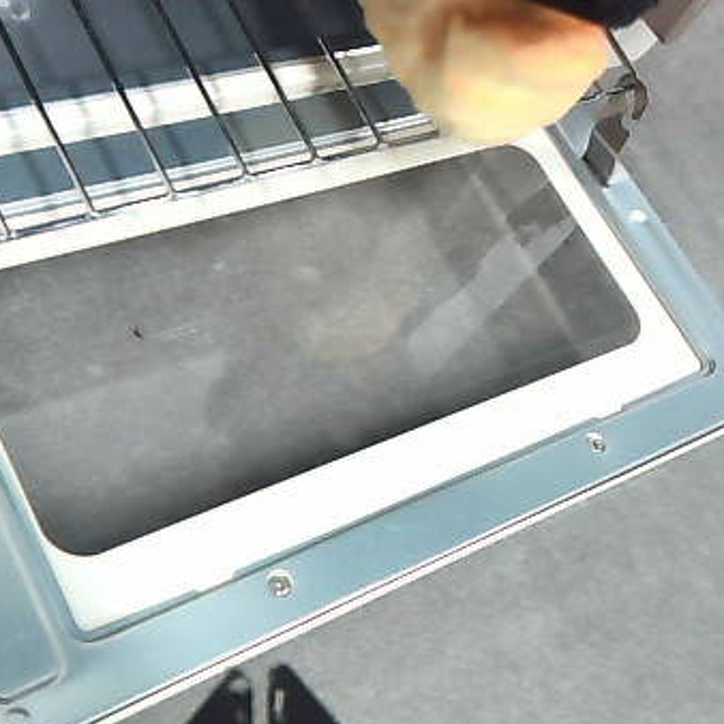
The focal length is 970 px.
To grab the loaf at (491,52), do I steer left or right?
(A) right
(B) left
A

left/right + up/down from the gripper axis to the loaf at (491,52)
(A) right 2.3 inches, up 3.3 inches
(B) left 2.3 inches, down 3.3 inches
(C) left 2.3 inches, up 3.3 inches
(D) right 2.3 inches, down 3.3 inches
A

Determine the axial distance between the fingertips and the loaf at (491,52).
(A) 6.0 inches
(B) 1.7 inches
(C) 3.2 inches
A

